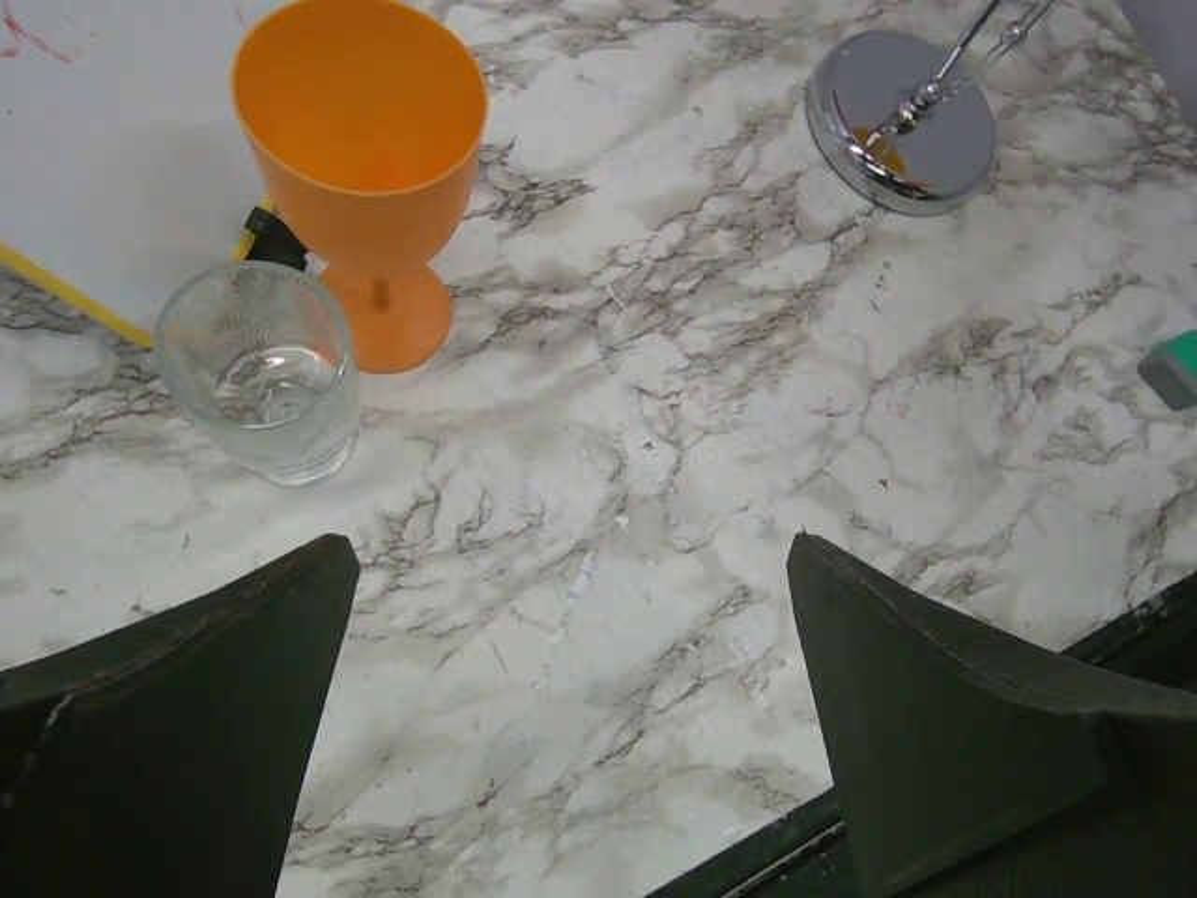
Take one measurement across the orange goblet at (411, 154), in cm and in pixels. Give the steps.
Actual span ≈ 8.0 cm
Opposite edges: (285, 218), (484, 118)
Span in pixels = √((484 − 285)² + (218 − 118)²) = 223 px
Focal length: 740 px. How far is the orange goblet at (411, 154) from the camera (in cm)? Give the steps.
Distance = focal length × actual span ÷ span in pixels = 740 × 8.0 ÷ 223 = 26.5 cm
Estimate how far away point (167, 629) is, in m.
0.094
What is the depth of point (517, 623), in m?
0.377
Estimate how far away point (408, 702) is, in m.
0.354
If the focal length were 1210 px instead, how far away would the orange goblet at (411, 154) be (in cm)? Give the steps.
Distance = focal length × actual span ÷ span in pixels = 1210 × 8.0 ÷ 223 = 43.4 cm
